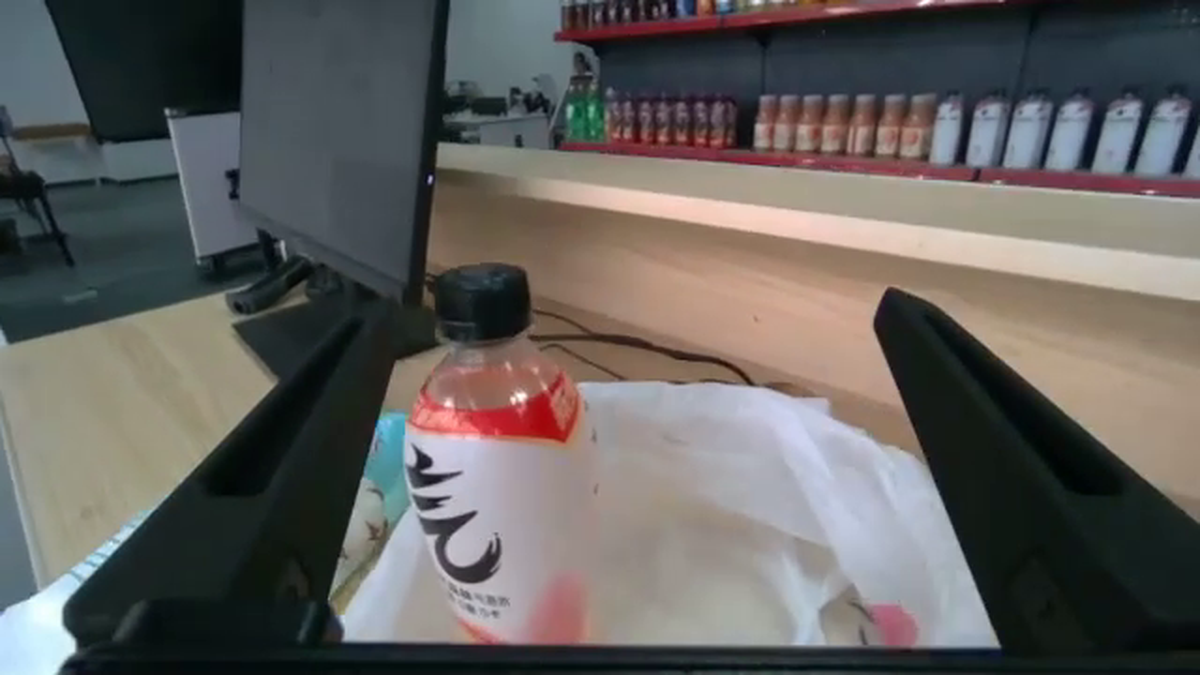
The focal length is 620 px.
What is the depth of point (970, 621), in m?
0.252
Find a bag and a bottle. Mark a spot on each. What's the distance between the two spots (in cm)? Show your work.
Bag: at (777, 542), depth ~ 30.8 cm
Bottle: at (1073, 124), depth ~ 145.3 cm
Difference in the image plane ~ 122.4 cm
Depth difference = 145.3 - 30.8 = 114.5 cm
Straight-line distance = sqrt(difference in the image plane**2 + depth difference**2) = sqrt(122.4**2 + 114.5**2) = 167.6 cm
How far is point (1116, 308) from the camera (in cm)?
36.3
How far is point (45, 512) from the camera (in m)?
0.415
